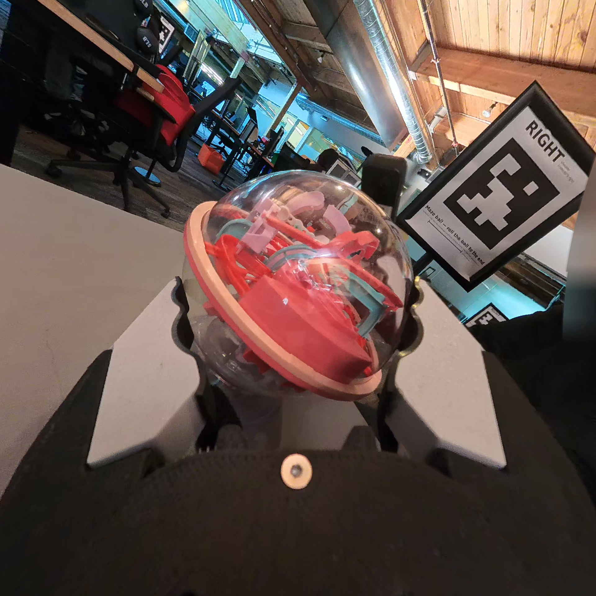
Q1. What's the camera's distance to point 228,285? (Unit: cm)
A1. 10.8 centimetres.

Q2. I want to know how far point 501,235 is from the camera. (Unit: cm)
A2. 53.4 centimetres.

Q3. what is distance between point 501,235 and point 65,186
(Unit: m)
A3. 2.012 metres.

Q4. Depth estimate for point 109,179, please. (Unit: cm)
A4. 178.5 centimetres.

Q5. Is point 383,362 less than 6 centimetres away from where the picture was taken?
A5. Nope.

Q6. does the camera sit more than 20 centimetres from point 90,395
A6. Nope.

